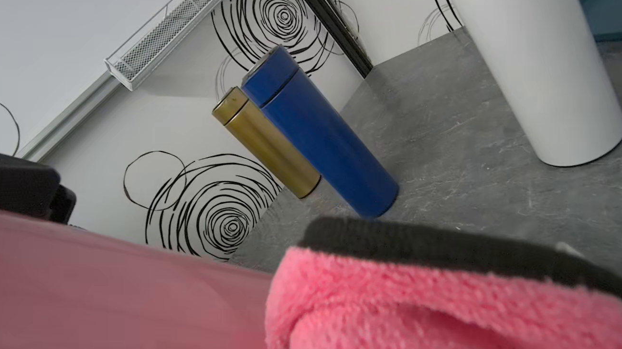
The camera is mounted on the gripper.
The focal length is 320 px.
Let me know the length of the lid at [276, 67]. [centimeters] 6.1 cm
